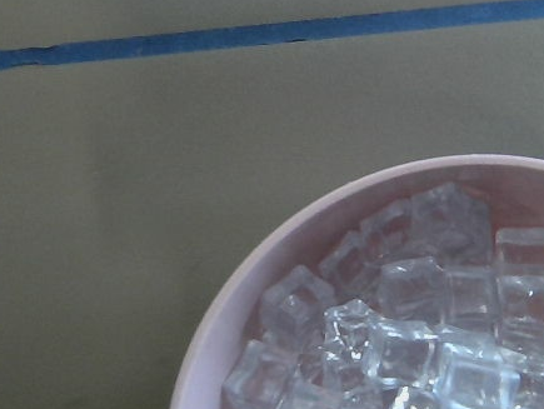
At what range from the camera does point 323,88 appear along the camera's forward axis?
0.931 feet

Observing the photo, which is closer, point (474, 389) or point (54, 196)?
point (474, 389)

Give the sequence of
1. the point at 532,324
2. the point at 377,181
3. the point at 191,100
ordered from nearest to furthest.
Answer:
the point at 377,181, the point at 532,324, the point at 191,100

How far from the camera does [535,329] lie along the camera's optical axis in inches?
8.64

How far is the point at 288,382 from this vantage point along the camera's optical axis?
0.766 feet

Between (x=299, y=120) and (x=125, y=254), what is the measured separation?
108 millimetres

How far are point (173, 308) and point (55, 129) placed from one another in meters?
0.11

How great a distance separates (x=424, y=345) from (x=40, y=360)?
189 mm

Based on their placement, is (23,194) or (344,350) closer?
(344,350)

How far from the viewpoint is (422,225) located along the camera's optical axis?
8.76 inches

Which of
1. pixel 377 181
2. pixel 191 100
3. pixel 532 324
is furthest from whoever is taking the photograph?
pixel 191 100

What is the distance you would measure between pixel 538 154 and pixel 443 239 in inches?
3.60

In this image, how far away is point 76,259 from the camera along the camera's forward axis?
29.2 centimetres

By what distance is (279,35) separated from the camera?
0.936 feet

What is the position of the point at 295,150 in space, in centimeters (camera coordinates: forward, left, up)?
(28.5, -1.2, 2.7)

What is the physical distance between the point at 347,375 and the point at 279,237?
7.8cm

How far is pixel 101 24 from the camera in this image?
29.1cm

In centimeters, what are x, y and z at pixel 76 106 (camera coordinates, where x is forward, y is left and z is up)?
(29.2, 9.6, 4.8)

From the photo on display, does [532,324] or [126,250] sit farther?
[126,250]

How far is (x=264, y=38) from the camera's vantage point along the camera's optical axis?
28.6 cm

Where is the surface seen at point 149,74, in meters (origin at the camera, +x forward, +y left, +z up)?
(0.290, 0.060, 0.064)

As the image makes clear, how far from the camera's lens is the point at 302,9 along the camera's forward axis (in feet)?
0.93

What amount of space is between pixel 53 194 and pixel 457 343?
202 millimetres
